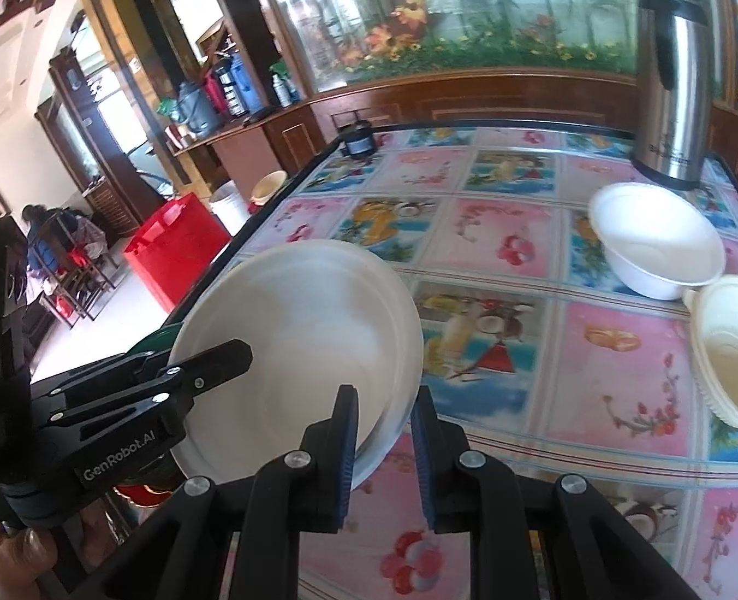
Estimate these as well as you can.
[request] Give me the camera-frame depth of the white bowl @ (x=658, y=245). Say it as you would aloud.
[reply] twenty-five centimetres
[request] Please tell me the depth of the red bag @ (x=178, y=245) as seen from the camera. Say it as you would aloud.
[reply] sixty-six centimetres
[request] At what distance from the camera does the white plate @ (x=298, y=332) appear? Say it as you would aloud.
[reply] eighteen centimetres
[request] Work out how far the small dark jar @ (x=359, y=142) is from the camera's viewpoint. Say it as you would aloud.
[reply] fifty-six centimetres
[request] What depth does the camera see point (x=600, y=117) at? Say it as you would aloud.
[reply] eighty-five centimetres
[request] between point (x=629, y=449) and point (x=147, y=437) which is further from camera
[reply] point (x=629, y=449)
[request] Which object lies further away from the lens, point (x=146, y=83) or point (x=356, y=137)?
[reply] point (x=146, y=83)
